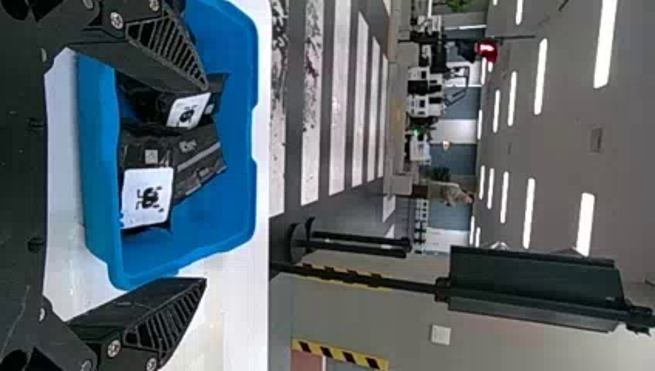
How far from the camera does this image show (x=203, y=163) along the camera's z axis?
43.7 cm

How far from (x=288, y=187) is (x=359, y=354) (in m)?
1.383

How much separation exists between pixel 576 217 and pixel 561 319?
118.76 inches

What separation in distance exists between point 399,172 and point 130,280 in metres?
7.380

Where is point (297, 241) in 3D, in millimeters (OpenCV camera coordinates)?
(-246, 466, 2700)

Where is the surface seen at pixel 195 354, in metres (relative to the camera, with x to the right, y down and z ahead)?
(-0.202, 0.261, 0.507)

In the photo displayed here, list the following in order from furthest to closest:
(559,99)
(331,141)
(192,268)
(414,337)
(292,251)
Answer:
(559,99)
(331,141)
(292,251)
(414,337)
(192,268)

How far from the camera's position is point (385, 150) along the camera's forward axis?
6719mm

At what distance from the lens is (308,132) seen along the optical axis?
9.414 ft

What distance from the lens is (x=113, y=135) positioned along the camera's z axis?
0.289 m

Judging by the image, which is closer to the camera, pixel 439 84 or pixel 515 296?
pixel 515 296

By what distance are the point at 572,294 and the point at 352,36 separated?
11.380 feet

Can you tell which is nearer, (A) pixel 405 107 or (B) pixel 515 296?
(B) pixel 515 296

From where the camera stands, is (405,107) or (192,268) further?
(405,107)

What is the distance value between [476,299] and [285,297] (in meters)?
1.488

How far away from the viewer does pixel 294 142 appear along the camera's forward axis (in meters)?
2.614

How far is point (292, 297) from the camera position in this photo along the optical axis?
2711 mm

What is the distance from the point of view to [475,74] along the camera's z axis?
913.8 cm

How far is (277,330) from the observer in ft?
8.181

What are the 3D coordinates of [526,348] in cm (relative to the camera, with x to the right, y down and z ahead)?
(130.0, 108.0, 217.2)

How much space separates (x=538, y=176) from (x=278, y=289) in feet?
15.829

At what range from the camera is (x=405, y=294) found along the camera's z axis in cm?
243.0

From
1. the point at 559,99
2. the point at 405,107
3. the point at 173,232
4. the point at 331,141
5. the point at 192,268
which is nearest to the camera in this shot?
the point at 173,232
